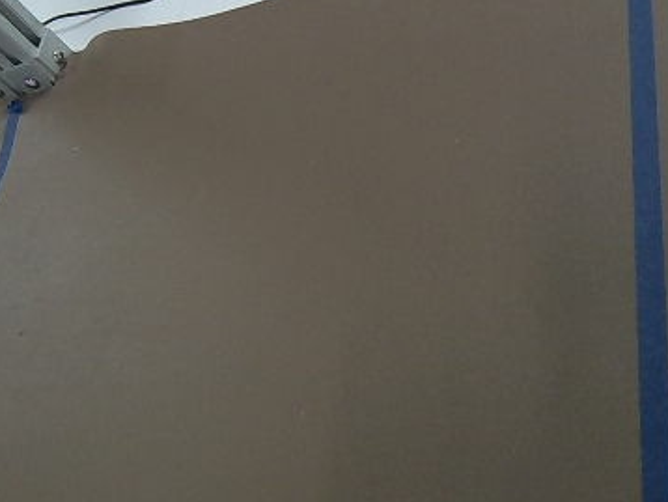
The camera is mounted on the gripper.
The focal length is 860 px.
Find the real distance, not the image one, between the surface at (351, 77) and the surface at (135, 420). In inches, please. 8.0
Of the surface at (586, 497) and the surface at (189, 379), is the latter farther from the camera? Yes.
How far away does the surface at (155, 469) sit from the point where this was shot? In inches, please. 15.0
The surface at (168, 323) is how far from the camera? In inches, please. 16.6
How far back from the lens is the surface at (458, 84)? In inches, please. 16.2
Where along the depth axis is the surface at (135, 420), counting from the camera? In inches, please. 15.7
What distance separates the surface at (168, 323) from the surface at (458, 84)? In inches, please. 7.1
